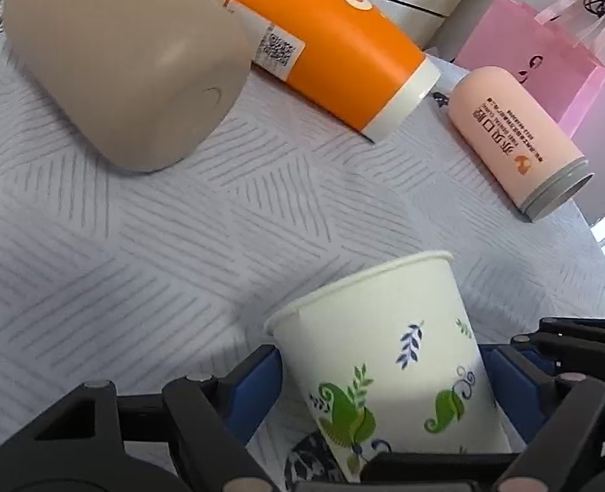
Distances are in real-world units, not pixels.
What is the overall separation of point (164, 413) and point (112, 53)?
12.1 cm

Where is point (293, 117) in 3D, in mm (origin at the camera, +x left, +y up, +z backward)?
(6, 72, -258)

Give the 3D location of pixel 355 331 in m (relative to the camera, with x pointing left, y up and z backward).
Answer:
(-0.014, -0.024, -0.128)

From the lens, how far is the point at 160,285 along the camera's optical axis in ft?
0.560

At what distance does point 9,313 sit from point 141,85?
9.0 cm

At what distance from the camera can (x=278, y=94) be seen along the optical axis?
0.876ft

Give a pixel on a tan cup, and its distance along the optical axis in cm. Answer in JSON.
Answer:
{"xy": [125, 51], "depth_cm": 14.6}

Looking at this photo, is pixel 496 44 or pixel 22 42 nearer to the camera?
pixel 22 42

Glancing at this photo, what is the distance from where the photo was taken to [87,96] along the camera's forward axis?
0.513 ft

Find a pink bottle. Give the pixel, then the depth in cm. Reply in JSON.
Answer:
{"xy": [521, 139], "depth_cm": 28.5}

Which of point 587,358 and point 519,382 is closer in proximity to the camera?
point 519,382

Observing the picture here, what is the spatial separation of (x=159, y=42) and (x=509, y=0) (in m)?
0.914

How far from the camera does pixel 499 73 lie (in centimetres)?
30.4

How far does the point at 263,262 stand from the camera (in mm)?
196

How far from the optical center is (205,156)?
0.710ft

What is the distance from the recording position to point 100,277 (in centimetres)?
16.2

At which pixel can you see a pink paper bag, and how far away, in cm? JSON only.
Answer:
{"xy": [540, 51], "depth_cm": 77.6}

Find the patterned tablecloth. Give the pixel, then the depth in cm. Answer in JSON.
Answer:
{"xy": [31, 246], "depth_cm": 15.5}

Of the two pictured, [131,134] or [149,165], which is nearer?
[131,134]

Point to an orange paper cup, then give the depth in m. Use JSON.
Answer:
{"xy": [326, 33], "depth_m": 0.229}

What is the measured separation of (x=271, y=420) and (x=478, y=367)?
0.073 meters

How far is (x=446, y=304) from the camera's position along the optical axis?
13.5cm
